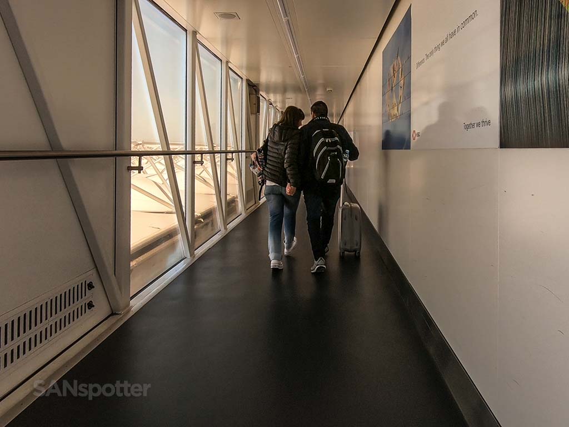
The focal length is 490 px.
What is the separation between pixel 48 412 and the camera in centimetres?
217

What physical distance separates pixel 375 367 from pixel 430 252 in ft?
2.77

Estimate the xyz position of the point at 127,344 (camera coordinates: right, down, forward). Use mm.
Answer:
(-936, 780, 2934)

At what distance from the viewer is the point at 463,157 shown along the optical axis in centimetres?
232

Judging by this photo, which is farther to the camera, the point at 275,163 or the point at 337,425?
the point at 275,163

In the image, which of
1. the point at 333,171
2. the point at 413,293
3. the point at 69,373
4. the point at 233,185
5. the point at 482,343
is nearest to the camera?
the point at 482,343

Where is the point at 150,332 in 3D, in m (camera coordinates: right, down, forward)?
(-0.85, 0.76, 3.14)

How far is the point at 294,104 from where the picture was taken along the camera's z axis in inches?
575

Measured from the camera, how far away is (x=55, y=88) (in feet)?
8.77

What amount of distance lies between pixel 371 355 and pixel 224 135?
583 centimetres

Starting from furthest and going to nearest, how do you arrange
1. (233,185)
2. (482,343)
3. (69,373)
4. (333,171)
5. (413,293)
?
(233,185)
(333,171)
(413,293)
(69,373)
(482,343)

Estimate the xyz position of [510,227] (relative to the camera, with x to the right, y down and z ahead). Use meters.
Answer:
(0.79, 0.05, 1.73)

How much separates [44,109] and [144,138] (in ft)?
6.08

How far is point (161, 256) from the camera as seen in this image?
482 cm

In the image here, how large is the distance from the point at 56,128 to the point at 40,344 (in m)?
1.16

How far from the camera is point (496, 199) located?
1.88 metres

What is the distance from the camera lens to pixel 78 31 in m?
2.93

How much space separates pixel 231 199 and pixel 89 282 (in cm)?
583

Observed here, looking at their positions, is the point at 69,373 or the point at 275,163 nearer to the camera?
the point at 69,373

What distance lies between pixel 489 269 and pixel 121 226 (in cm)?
251

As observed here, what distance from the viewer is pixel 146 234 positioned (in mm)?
4523

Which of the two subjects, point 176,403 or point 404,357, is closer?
point 176,403

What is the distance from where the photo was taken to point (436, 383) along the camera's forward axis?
246 centimetres
